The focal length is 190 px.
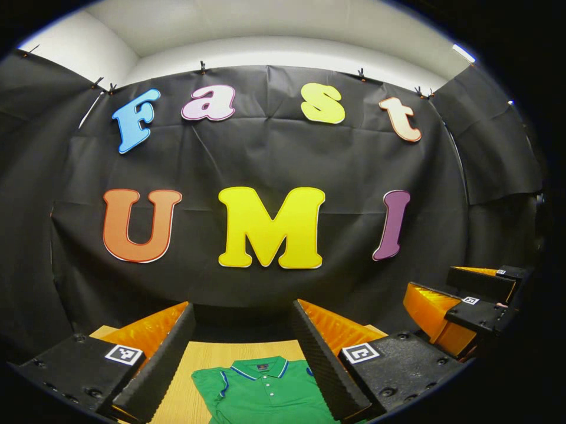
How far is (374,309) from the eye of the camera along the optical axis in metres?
0.586

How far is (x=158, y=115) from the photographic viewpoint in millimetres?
542

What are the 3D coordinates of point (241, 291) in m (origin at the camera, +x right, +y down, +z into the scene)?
(-0.123, 0.287, 0.535)

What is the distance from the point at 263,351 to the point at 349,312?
37.9cm

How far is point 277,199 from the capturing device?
23.15 inches

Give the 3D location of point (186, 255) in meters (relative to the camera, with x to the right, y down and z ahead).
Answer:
(-0.294, 0.154, 0.505)

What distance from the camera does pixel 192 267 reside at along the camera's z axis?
0.506 metres

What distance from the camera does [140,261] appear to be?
0.468 metres

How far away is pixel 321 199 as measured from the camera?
1.999 feet

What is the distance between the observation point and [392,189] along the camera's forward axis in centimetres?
61.7

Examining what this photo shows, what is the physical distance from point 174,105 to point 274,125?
43.5 cm

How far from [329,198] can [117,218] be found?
2.447 ft

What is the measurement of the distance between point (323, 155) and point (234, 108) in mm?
398

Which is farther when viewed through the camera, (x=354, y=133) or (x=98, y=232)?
(x=354, y=133)

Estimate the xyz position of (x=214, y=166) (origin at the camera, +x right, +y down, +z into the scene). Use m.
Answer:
(-0.220, -0.172, 0.565)

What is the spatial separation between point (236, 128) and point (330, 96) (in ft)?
1.534

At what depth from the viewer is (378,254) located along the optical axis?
2.010 ft

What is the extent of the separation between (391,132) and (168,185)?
2.886 ft

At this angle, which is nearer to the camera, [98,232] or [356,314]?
[98,232]

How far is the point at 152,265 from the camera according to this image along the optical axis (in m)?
0.473
